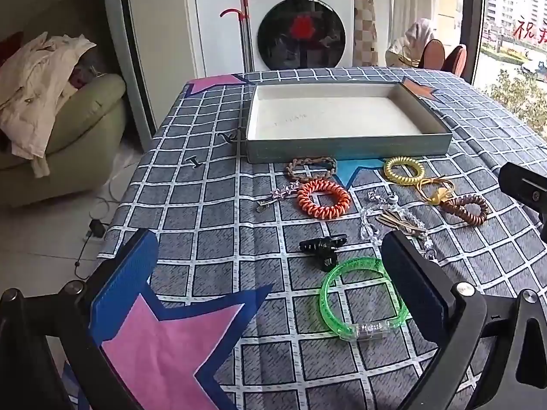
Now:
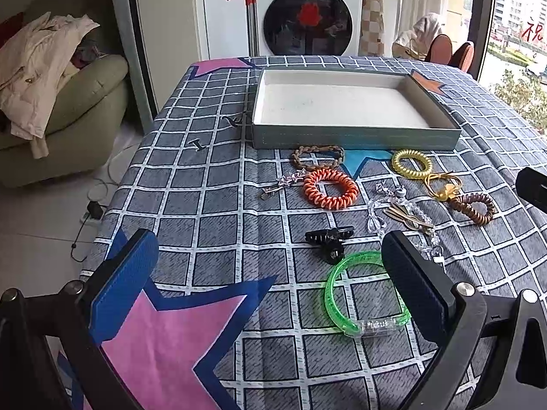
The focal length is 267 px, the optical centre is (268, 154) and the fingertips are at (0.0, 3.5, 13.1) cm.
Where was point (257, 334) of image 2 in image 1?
[255, 341]
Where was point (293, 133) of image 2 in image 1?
[286, 146]
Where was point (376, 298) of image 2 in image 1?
[371, 302]
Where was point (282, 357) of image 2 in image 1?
[279, 361]
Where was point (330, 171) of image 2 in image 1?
[322, 182]
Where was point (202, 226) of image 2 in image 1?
[200, 239]
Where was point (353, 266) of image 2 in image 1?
[346, 273]
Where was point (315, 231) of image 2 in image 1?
[309, 240]
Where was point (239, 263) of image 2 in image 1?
[236, 274]
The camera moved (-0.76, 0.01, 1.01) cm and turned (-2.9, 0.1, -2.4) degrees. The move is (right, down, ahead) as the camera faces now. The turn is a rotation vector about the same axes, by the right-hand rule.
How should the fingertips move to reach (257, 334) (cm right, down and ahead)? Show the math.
Match in image 1: (255, 341)
Lens distortion: too large to triangulate
Estimated depth: about 15.7 cm
Right of the camera: about -0.7 cm
Down from the camera: about 12.7 cm
Offset = (right, down, depth) - fingertips = (-0.7, 12.7, 15.7) - (0.0, 3.5, 13.1) = (-0.7, 9.2, 2.6) cm
Is that point where the fingertips would close? no
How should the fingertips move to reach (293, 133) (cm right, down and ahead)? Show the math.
Match in image 1: (286, 146)
Lens distortion: small
With the camera's turn undone = (286, 146) rotated by (2.9, -0.1, 2.4) degrees = (286, 133)
Parallax in x = 286 - 293 = -7 px, too small to triangulate
Estimated depth: about 31.3 cm
Right of the camera = (x - centre x) * depth / focal length = (293 - 268) * 31.3 / 267 = 2.9 cm
Down from the camera = (y - centre y) * depth / focal length = (133 - 154) * 31.3 / 267 = -2.5 cm
Offset = (right, down, depth) - fingertips = (2.9, -2.5, 31.3) - (0.0, 3.5, 13.1) = (2.9, -6.0, 18.2) cm
Is that point where the fingertips would close? no
